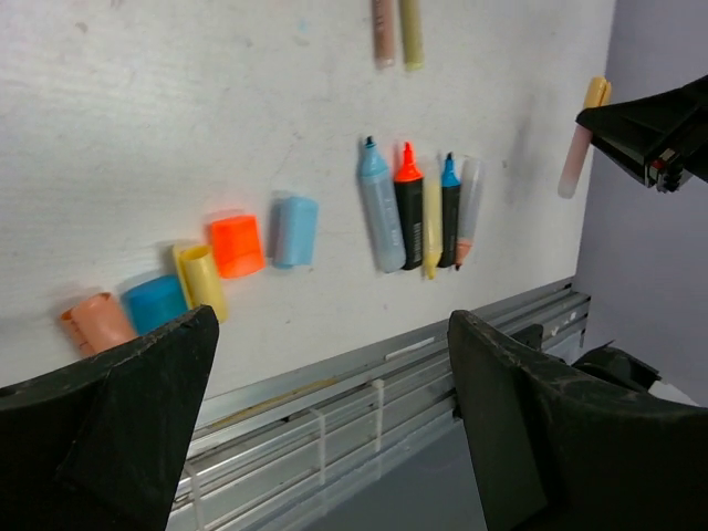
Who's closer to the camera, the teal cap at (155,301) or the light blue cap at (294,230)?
teal cap
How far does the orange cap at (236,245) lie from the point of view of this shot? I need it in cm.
23.6
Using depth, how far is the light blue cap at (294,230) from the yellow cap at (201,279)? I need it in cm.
6.5
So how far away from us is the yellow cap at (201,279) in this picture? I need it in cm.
21.7
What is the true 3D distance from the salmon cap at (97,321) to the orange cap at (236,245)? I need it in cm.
7.7
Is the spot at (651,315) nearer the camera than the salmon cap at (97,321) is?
nope
